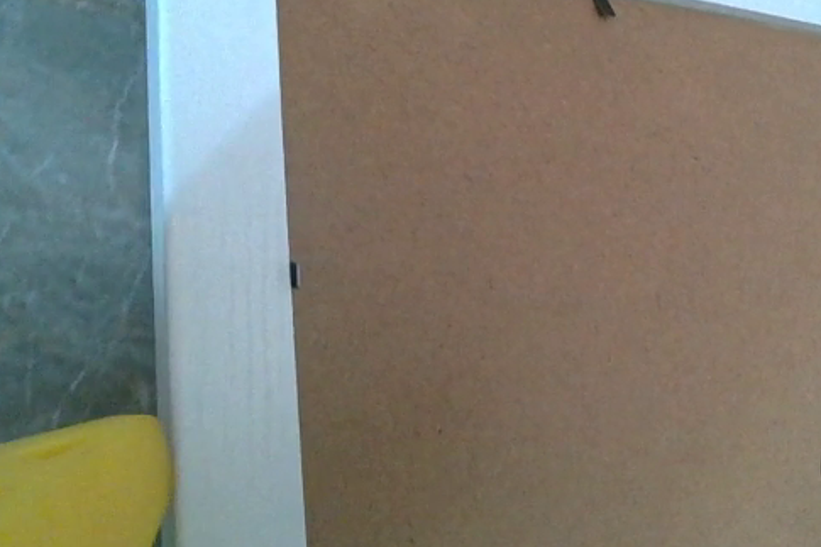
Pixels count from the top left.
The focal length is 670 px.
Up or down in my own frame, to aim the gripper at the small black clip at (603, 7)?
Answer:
Up.
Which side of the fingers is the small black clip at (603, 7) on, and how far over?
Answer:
0.027 m to the right.
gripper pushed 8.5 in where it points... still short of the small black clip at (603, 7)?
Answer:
No.
